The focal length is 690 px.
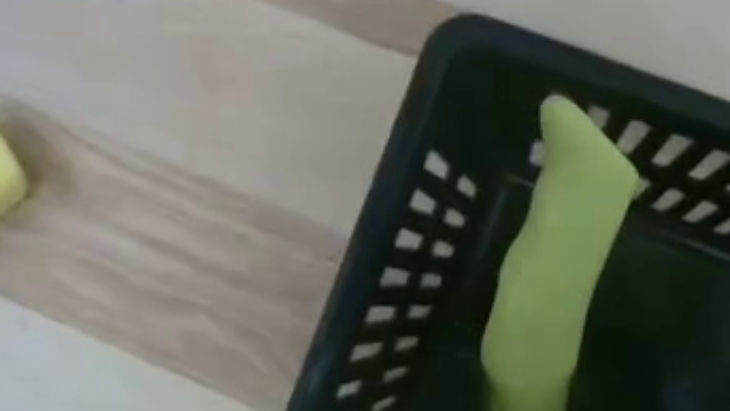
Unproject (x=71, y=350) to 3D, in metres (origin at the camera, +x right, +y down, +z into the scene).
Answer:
(-0.071, 0.036, 0.178)

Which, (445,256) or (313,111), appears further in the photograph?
(313,111)

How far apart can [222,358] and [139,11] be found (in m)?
0.09

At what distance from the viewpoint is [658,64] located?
0.505ft

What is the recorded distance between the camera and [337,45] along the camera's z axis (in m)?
0.17

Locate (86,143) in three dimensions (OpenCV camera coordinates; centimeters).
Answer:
(-6.7, -1.5, 18.2)

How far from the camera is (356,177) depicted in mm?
167

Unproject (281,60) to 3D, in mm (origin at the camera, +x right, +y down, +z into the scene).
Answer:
(-19, -34, 173)

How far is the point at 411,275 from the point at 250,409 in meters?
0.07

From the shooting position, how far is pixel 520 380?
91 millimetres

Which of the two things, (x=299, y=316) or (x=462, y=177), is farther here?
(x=299, y=316)

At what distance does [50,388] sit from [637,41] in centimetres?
16.5

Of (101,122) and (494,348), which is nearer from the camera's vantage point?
(494,348)

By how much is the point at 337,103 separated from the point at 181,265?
5.4cm

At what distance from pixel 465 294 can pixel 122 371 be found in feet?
0.28

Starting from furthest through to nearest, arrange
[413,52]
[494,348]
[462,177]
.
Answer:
[413,52], [462,177], [494,348]

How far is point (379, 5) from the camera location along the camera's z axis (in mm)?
169

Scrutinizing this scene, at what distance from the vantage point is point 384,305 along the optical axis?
11.9cm

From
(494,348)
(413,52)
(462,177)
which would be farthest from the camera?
(413,52)

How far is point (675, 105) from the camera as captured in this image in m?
0.09

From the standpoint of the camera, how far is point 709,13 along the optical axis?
0.500 ft

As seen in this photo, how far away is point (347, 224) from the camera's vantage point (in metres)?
0.17
